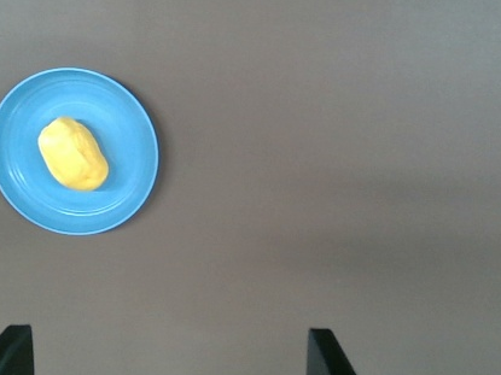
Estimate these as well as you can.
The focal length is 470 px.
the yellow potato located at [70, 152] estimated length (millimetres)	87
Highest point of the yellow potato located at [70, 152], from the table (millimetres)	52
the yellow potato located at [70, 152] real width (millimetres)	60
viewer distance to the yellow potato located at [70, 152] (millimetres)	515
